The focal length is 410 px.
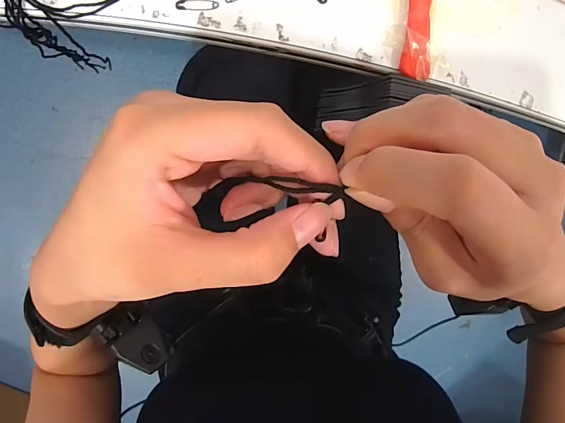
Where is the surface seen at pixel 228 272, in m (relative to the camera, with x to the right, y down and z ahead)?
(-0.017, 0.020, 0.127)

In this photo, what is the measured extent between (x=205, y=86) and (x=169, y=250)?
0.39m

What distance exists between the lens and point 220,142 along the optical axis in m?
0.12

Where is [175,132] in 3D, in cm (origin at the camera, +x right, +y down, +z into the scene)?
(-3.1, -2.2, 11.3)

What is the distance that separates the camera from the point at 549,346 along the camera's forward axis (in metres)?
0.27

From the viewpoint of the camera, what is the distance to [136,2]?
0.497 feet

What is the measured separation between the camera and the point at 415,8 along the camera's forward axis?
16.7cm

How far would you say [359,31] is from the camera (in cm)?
17.0

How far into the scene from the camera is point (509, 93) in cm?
18.9

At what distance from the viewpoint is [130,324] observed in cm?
22.7

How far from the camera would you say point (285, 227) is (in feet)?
0.42

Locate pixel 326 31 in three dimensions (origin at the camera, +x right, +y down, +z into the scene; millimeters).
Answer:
(20, -80, 168)

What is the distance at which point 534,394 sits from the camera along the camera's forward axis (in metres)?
0.26
